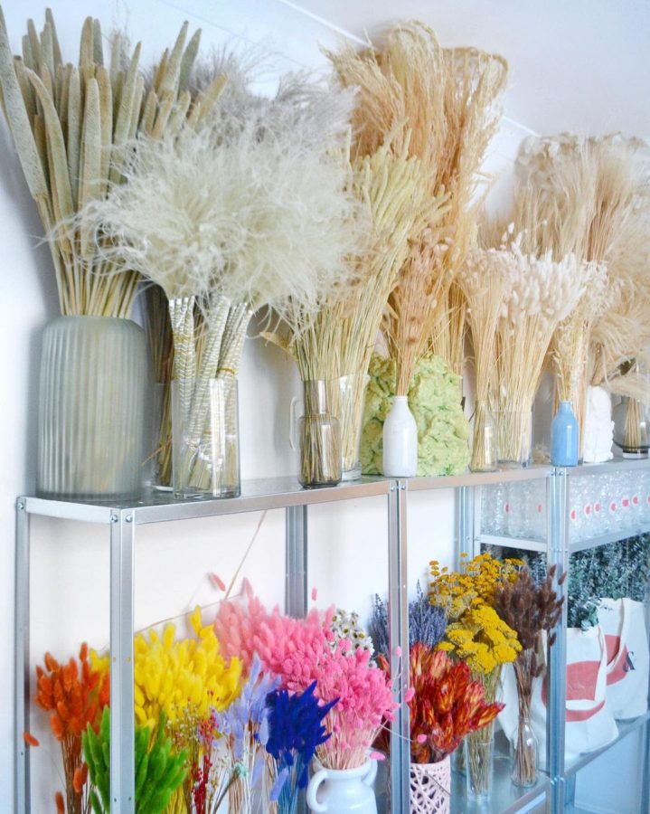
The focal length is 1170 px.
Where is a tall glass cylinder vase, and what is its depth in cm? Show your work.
Pixel: (92, 409)
Endpoints: (89, 499), (96, 317)
Size in the image = √((96 - 89)² + (499 - 317)²) = 182 px
Physical size ≈ 29.0 cm
Distance = focal length × physical size / size in the image = 1170 × 29.0 / 182 = 186.4 cm
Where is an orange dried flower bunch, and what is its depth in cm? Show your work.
Pixel: (442, 704)
Endpoints: (432, 648), (450, 753)
Size in the image = √((450 - 432)² + (753 - 648)²) = 107 px
Physical size ≈ 20.9 cm
Distance = focal length × physical size / size in the image = 1170 × 20.9 / 107 = 228.5 cm
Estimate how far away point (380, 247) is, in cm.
219.0
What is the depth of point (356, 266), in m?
2.189
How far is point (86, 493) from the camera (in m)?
1.837
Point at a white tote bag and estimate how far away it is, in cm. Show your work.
Pixel: (579, 697)
Endpoints: (541, 766), (604, 636)
Size in the image = √((604 - 541)² + (766 - 636)²) = 144 px
Physical size ≈ 34.3 cm
Distance = focal length × physical size / size in the image = 1170 × 34.3 / 144 = 278.7 cm
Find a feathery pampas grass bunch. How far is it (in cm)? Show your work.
Pixel: (235, 230)
Endpoints: (188, 483), (304, 81)
Size in the image = √((304 - 188)² + (483 - 81)²) = 418 px
Physical size ≈ 66.4 cm
Distance = focal length × physical size / size in the image = 1170 × 66.4 / 418 = 185.9 cm
